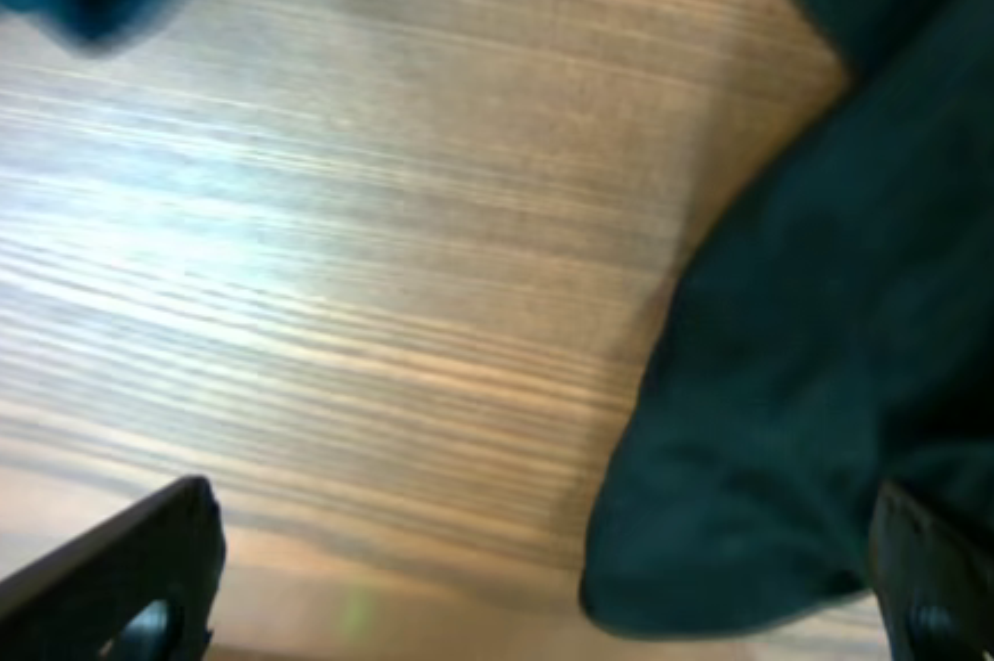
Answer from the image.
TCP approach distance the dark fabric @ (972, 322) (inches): 5.9
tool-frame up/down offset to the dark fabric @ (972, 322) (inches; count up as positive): -2.5
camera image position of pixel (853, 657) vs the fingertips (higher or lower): lower
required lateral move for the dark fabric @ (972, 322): right
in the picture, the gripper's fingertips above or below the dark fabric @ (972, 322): below
